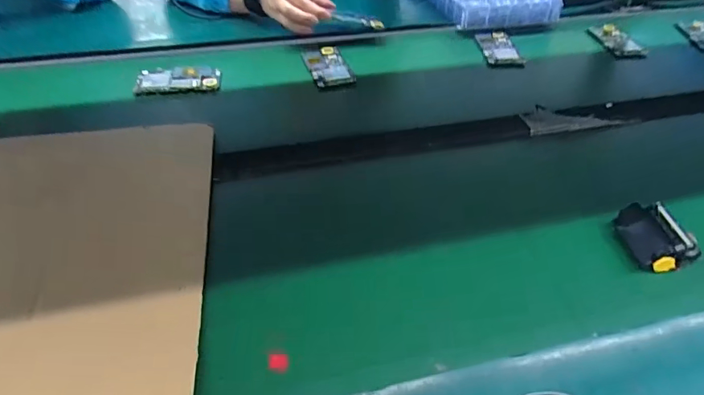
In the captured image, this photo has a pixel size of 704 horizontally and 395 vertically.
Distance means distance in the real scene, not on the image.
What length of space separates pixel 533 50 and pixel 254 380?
81.1cm

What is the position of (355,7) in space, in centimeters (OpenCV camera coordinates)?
(0.9, -43.2, 104.5)

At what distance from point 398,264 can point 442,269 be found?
0.151 feet

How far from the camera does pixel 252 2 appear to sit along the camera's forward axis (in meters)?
0.840

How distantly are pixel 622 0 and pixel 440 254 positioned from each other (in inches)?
31.20

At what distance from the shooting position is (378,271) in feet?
1.543

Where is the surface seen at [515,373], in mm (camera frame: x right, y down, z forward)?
(135, 146, 374)

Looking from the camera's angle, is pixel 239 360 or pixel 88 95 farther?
pixel 88 95

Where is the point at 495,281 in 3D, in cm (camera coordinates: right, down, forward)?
(14.6, 8.6, 46.2)

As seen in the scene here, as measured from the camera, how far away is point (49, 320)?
0.506 meters

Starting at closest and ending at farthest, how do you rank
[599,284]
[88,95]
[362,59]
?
[599,284], [362,59], [88,95]

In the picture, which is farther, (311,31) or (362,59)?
(362,59)

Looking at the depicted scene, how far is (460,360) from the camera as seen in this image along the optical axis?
39.7cm

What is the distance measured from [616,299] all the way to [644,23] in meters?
0.749

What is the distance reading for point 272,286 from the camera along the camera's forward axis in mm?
446

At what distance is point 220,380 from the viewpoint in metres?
0.373

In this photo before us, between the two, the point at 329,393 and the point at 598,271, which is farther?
the point at 598,271

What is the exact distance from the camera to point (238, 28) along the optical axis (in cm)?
89.6

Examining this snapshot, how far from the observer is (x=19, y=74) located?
89.9 centimetres

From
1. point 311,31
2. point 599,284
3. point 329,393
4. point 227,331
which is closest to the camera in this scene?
point 329,393

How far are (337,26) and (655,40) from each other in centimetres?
62.8

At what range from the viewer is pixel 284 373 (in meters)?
0.380

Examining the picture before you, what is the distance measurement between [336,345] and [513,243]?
0.232m
